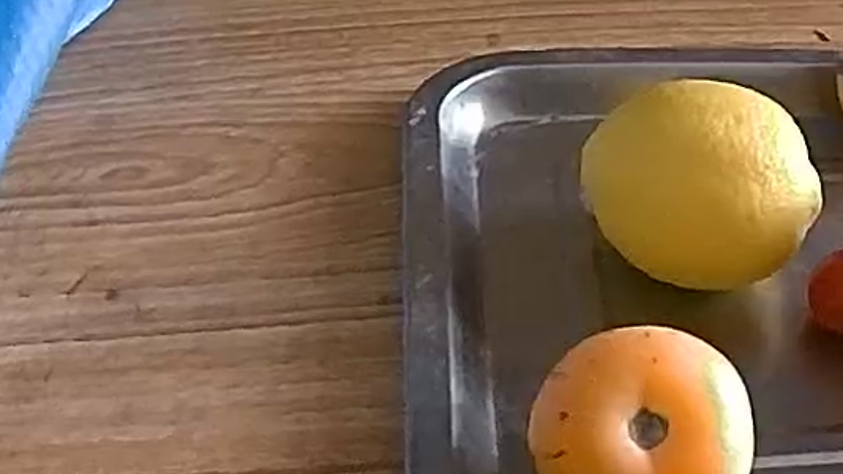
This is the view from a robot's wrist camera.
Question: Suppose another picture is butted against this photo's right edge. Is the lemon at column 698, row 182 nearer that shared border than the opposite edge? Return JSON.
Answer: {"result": "yes"}

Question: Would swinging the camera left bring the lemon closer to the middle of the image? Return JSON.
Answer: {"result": "no"}

